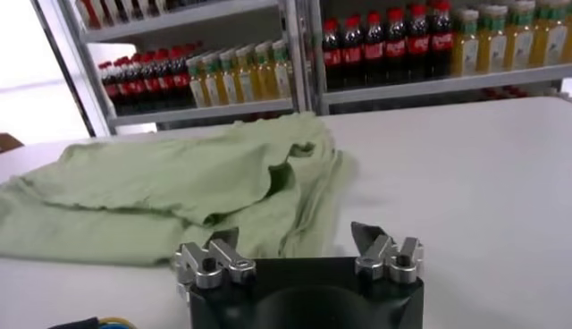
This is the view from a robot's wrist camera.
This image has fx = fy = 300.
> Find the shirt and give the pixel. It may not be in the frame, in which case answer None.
(180, 193)
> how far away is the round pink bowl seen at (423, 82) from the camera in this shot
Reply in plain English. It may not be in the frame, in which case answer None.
None
